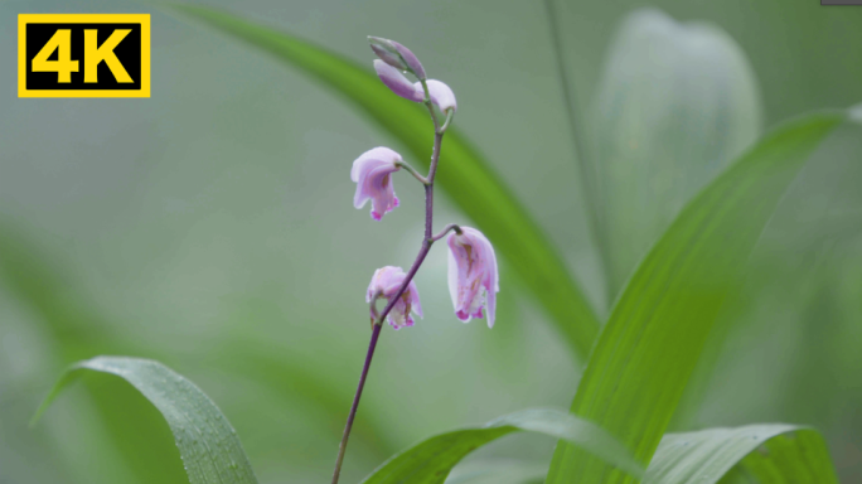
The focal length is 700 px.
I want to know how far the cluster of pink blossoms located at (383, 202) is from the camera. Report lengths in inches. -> 8 inches.
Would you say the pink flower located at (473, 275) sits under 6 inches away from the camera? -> No.
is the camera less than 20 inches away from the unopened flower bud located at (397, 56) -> Yes.
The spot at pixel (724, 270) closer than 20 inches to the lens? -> Yes.
